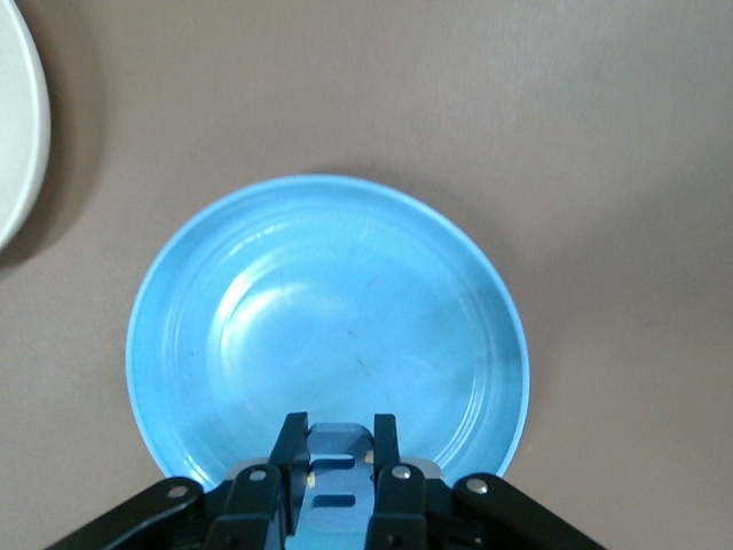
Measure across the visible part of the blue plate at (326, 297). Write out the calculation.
Actual span: about 19.0 cm
Opposite edges: (128, 335), (520, 324)
Span in the image = sqrt((520 - 128)^2 + (335 - 324)^2) = 392 px
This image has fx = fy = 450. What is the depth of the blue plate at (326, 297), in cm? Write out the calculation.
Distance = focal length * actual span / span in the image = 450 * 19.0 / 392 = 21.8 cm
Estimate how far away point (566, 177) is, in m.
0.214
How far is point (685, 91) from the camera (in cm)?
20.2
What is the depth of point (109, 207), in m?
0.238
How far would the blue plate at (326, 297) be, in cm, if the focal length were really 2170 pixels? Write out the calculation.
Distance = focal length * actual span / span in the image = 2170 * 19.0 / 392 = 105.2 cm
